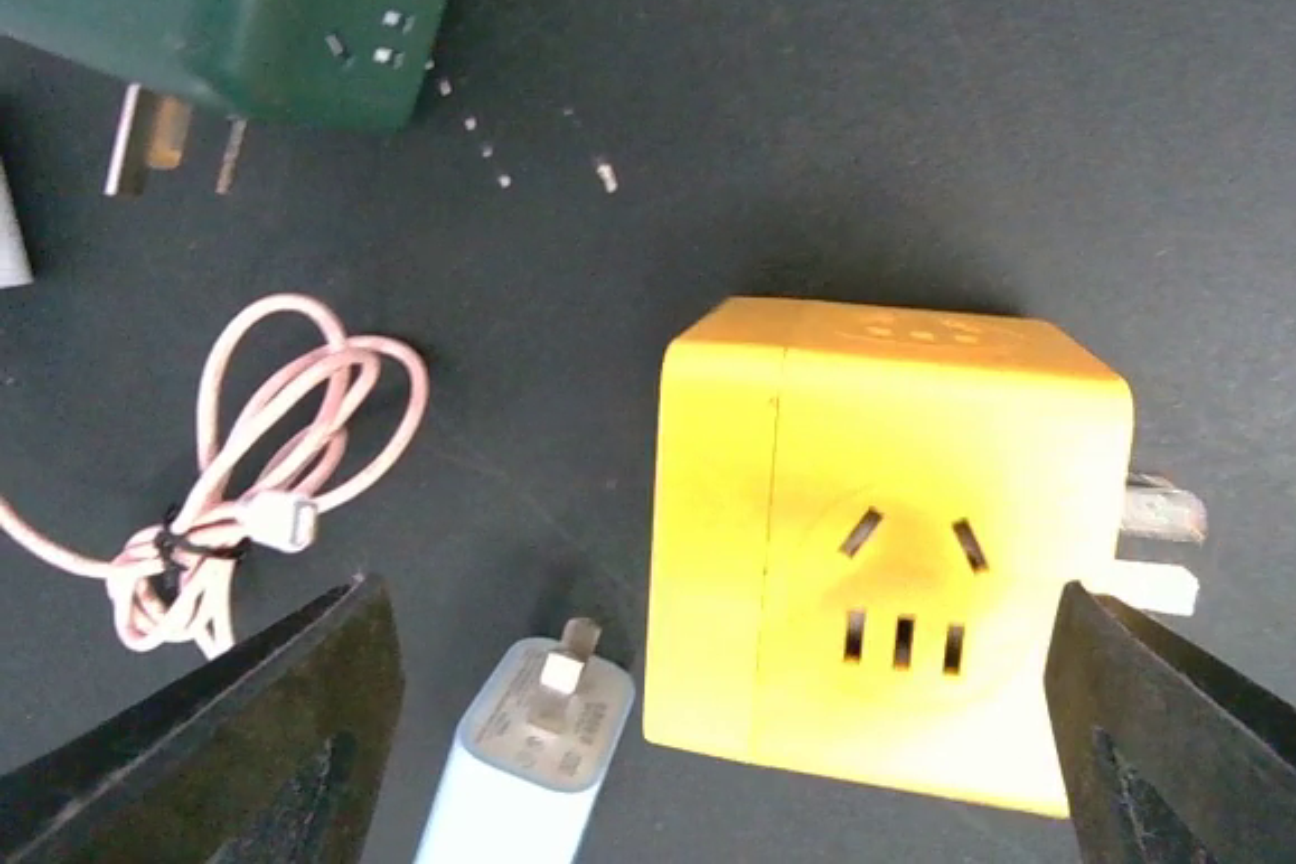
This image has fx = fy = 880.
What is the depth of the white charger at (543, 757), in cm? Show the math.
Actual size ≈ 2.6 cm
Edges: (460, 726), (603, 779)
Apparent size = √((603 - 460)² + (779 - 726)²) = 153 px
Distance from the camera = focal length × actual size / apparent size = 880 × 2.6 / 153 = 15.0 cm
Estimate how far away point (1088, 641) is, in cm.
9.1
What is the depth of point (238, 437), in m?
0.15
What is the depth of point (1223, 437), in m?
0.16
